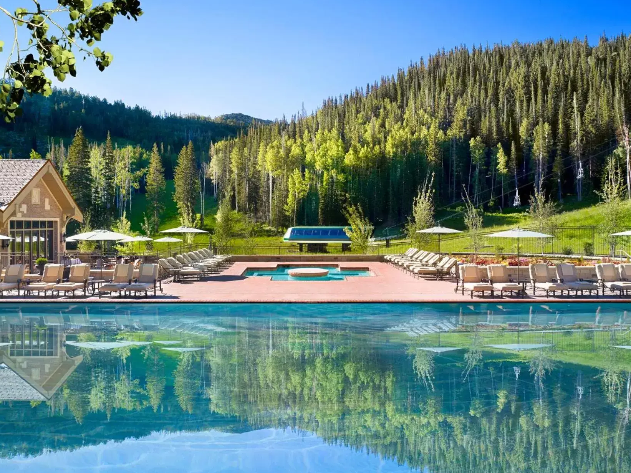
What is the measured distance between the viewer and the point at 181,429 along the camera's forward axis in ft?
21.9

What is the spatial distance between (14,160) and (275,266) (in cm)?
1315

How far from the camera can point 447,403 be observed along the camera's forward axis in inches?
296

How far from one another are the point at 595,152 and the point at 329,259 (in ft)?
195

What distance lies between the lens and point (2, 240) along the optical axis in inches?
970

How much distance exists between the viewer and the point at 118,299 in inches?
655

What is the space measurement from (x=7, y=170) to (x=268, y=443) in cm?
2527

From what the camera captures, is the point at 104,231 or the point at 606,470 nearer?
the point at 606,470

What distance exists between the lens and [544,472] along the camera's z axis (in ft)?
18.6

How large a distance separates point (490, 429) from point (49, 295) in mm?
14215

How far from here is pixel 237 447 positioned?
20.4 ft

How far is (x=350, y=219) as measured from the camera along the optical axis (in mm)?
44262

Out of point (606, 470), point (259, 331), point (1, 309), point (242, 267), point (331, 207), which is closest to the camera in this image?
point (606, 470)

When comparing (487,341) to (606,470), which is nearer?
(606,470)

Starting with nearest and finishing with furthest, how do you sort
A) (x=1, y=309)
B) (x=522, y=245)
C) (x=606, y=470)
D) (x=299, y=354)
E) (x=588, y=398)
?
(x=606, y=470), (x=588, y=398), (x=299, y=354), (x=1, y=309), (x=522, y=245)

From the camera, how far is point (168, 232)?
29471 mm

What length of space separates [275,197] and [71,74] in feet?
244

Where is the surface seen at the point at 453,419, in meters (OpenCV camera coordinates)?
(1.57, 2.08, 6.96)

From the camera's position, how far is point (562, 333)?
12.1 meters

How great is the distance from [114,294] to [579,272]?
45.2ft

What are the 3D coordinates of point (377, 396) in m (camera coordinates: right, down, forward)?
(0.79, 2.05, 7.84)

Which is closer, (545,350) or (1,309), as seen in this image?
(545,350)

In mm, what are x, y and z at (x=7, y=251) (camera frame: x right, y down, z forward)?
(-12533, 618, 24723)
